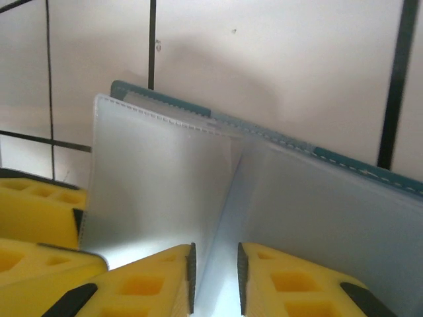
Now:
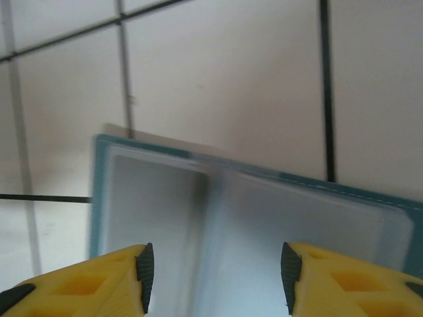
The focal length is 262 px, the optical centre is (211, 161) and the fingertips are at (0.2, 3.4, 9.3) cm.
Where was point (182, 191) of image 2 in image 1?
[203, 159]
